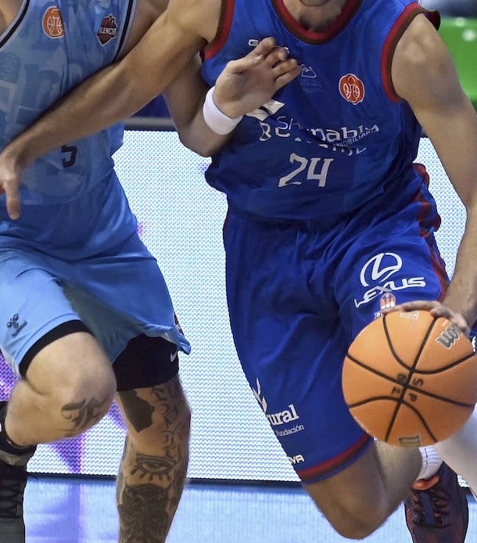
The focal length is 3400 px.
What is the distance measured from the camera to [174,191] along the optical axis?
12438mm

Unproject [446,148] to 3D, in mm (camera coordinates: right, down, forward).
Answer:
(450, -266, 7343)

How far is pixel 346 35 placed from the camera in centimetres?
772

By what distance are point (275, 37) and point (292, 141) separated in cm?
27

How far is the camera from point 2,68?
26.5ft

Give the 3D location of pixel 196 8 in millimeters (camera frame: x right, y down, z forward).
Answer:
(-97, -605, 7841)

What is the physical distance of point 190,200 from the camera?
12438 mm

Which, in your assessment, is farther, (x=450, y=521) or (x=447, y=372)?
(x=450, y=521)

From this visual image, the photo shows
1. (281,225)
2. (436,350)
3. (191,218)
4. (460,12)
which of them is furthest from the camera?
(460,12)

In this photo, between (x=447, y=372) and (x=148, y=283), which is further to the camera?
(x=148, y=283)

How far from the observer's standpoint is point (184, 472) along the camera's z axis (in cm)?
868

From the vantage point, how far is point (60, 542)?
11004mm

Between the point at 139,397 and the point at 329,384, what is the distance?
1.87 feet

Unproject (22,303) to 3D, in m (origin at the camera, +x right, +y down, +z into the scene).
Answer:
(-0.50, 0.07, 7.82)

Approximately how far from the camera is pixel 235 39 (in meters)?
7.83

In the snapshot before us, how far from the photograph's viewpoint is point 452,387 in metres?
6.99

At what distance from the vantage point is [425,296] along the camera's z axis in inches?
301

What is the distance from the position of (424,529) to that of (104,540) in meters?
2.52

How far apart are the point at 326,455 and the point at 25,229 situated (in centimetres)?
93

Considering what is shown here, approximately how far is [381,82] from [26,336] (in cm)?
99

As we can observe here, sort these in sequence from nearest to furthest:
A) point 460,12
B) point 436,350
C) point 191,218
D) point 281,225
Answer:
point 436,350 → point 281,225 → point 191,218 → point 460,12

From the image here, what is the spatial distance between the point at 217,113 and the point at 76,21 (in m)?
0.53

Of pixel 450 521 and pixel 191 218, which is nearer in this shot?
pixel 450 521
